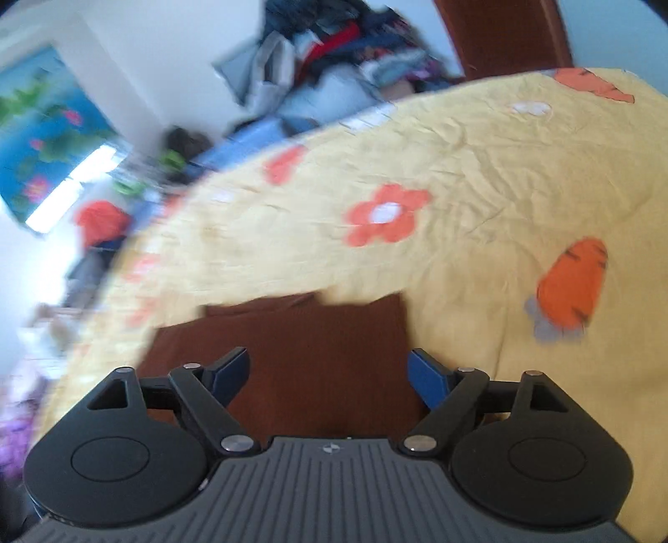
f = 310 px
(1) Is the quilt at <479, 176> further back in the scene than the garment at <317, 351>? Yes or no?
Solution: Yes.
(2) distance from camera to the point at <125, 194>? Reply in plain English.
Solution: Roughly 208.4 centimeters.
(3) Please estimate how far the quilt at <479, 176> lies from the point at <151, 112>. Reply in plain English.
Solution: Roughly 324.0 centimeters.
